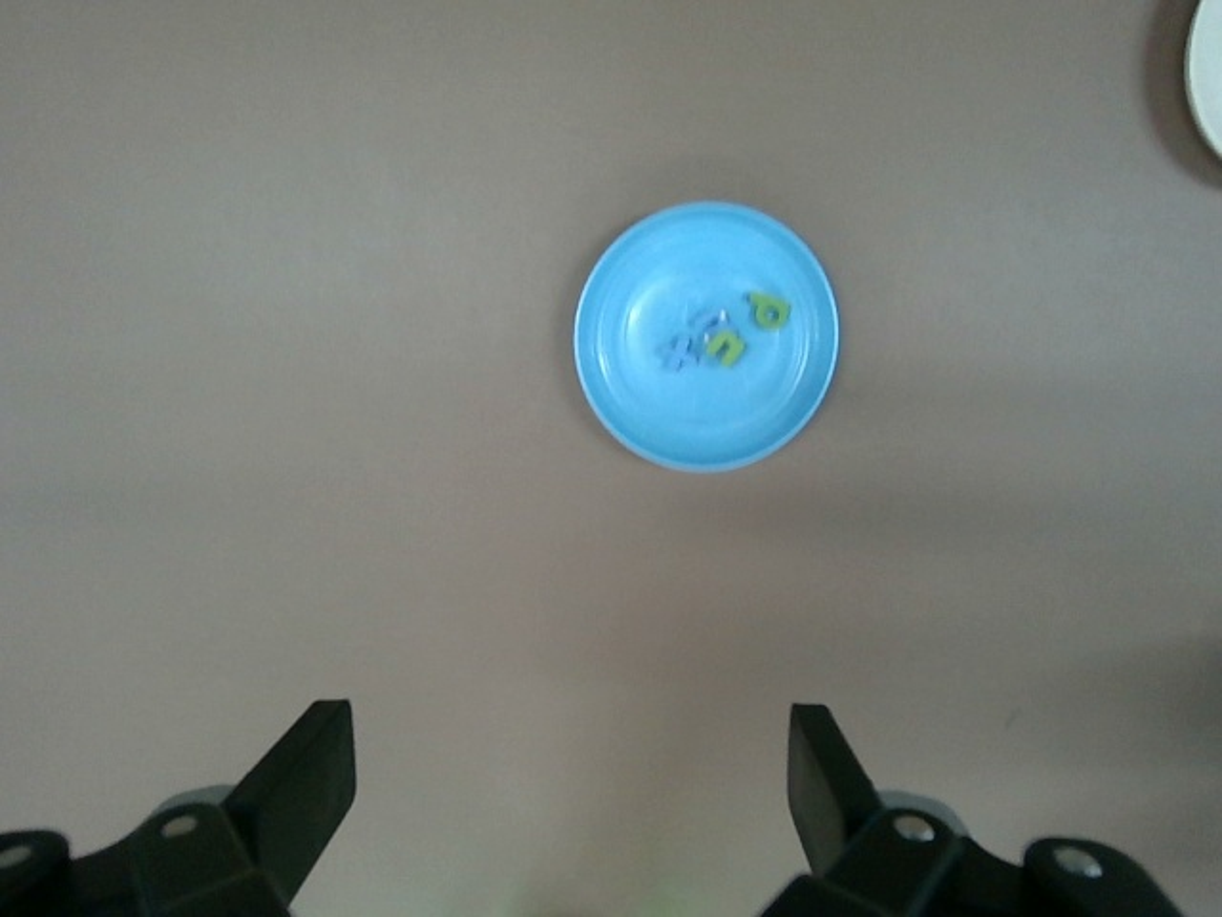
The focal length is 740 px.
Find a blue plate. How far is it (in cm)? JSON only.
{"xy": [707, 335], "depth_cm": 57.2}
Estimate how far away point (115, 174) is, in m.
0.563
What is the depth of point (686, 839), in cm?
67.7
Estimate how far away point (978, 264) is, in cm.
56.9
